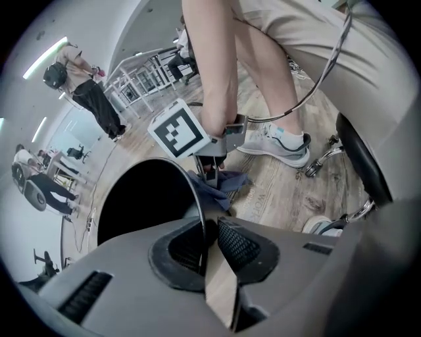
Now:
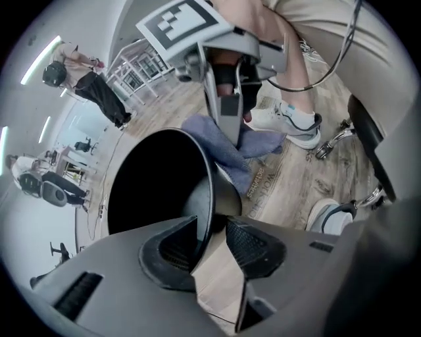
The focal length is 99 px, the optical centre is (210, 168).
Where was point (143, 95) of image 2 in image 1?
[139, 108]
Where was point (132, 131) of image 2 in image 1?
[125, 144]
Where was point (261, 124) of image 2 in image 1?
[251, 145]
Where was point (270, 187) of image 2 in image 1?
[261, 207]
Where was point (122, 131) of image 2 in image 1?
[115, 143]
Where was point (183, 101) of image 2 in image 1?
hidden
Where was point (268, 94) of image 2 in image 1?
[259, 113]
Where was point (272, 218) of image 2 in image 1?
hidden
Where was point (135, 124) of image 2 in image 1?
[129, 137]
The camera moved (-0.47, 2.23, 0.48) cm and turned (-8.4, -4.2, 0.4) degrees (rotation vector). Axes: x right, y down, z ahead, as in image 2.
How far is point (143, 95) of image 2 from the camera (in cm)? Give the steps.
Same point in image 1: (139, 108)
Lens distortion: too large to triangulate
Depth: about 167.2 cm
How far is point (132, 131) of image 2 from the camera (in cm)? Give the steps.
Same point in image 1: (125, 144)
Lens distortion: too large to triangulate
Depth: about 92.5 cm
